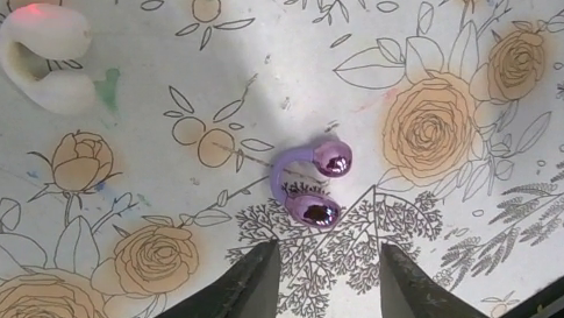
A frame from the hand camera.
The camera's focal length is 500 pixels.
Query: From the tips of the fingers, how far is it to the purple earbud at (313, 210)? (in centimeters)
Result: About 2.2 cm.
Query: From the tips of the fingers, how far is it to the white earbud at (47, 28)? (in centimeters)
Result: About 9.4 cm.
